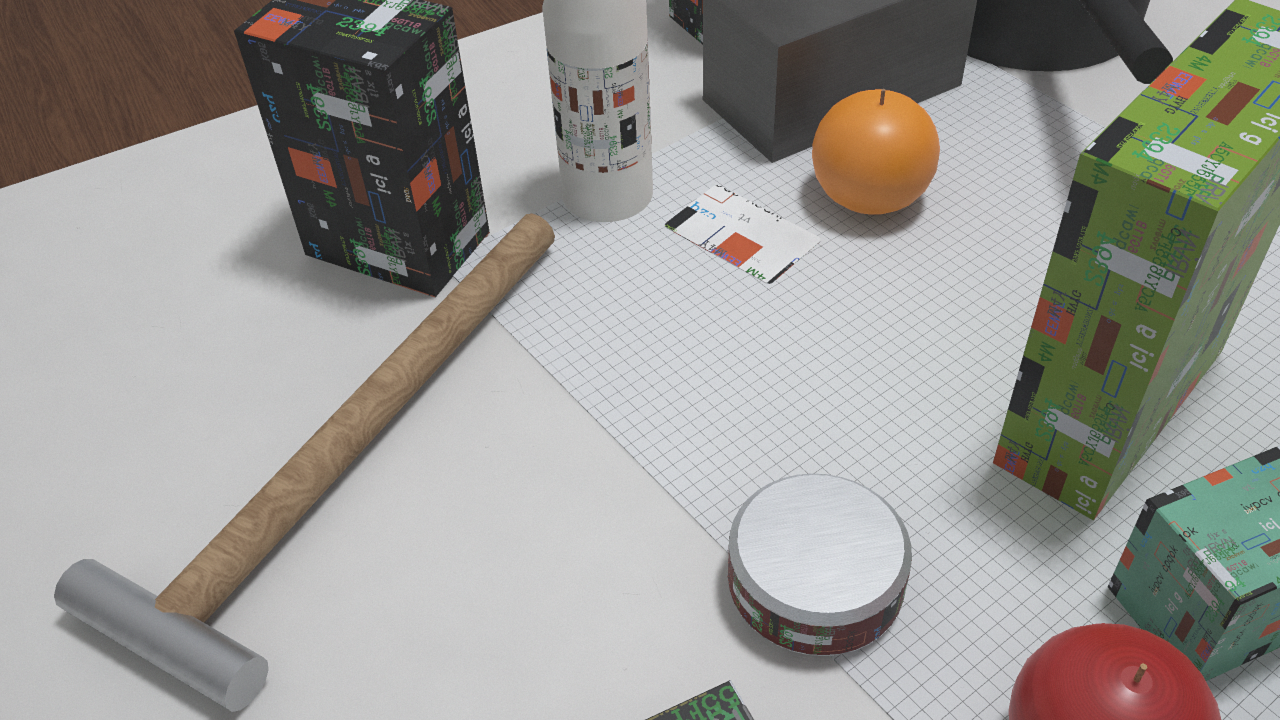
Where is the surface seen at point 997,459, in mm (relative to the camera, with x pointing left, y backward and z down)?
(-186, -631, 52)

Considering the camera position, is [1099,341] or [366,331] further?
[366,331]

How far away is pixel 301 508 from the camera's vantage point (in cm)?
61.5

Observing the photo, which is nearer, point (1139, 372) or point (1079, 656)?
point (1079, 656)

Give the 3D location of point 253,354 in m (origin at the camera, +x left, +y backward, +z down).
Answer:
(0.227, -0.713, -0.003)

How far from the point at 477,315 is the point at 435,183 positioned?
0.261 feet

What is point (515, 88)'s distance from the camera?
34.98 inches

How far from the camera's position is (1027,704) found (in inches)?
19.17

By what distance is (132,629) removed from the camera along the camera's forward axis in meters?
0.56

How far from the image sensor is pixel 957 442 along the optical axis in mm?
647

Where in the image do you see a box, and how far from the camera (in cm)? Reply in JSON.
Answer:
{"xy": [1150, 263], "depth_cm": 49.7}

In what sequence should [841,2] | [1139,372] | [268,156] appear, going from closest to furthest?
[1139,372], [841,2], [268,156]

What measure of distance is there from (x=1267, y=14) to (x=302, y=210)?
52.8 cm

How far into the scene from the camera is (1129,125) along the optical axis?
1.638 ft

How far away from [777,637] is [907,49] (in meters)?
0.44

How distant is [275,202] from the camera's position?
0.81 m

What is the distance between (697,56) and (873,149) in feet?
0.76

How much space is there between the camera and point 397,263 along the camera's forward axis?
0.73m
